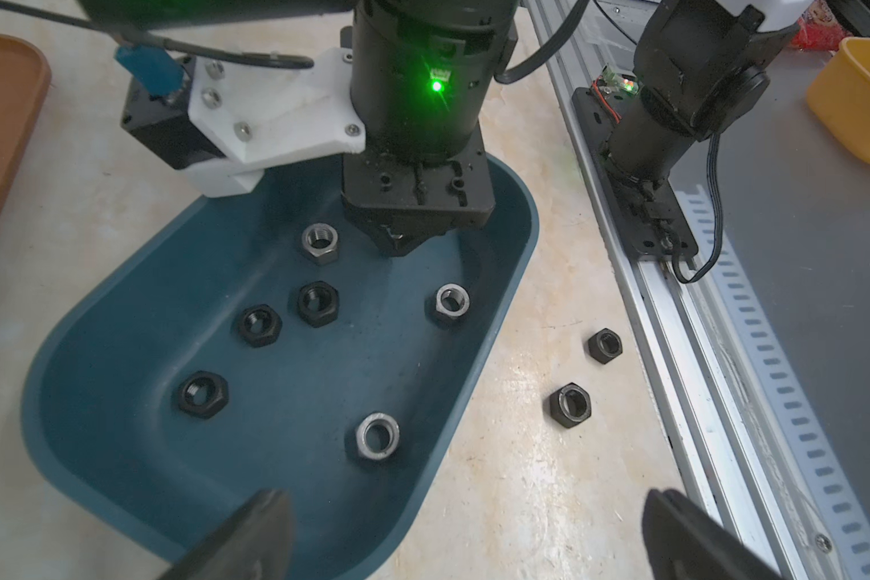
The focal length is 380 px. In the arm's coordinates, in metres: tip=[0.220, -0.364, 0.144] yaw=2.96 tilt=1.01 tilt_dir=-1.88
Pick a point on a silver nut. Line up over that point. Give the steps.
Silver nut: at (319, 235)
Where the gripper would land: (422, 509)
Offset right in the image ~ -0.072 m
Offset up in the image ~ 0.156 m
Image right, in the arm's axes = (cos(yaw), sin(yaw)) = (cos(2.96), sin(2.96)) = (-0.984, 0.181)
Image up, in the arm's axes = (-sin(yaw), cos(yaw)) = (-0.181, -0.984)
Move = offset right * image right + offset up * image up = -0.072 * (-0.984, 0.181) + 0.156 * (-0.181, -0.984) = (0.043, -0.167) m
New position = tip + move = (0.220, -0.364) + (0.043, -0.167) = (0.263, -0.531) m
Distance to move = sqrt(0.043**2 + (-0.167)**2) = 0.172 m
Lined up before the move (within 0.02 m)? 0.172 >= 0.02, so no
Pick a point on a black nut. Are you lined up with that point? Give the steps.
Black nut: at (319, 299)
Where the gripper would land: (422, 509)
Offset right in the image ~ -0.064 m
Offset up in the image ~ 0.111 m
Image right, in the arm's axes = (cos(yaw), sin(yaw)) = (cos(2.96), sin(2.96)) = (-0.984, 0.181)
Image up, in the arm's axes = (-sin(yaw), cos(yaw)) = (-0.181, -0.984)
Move = offset right * image right + offset up * image up = -0.064 * (-0.984, 0.181) + 0.111 * (-0.181, -0.984) = (0.043, -0.121) m
New position = tip + move = (0.220, -0.364) + (0.043, -0.121) = (0.263, -0.485) m
Distance to move = sqrt(0.043**2 + (-0.121)**2) = 0.128 m
Lined up (within 0.02 m)? 0.128 >= 0.02, so no
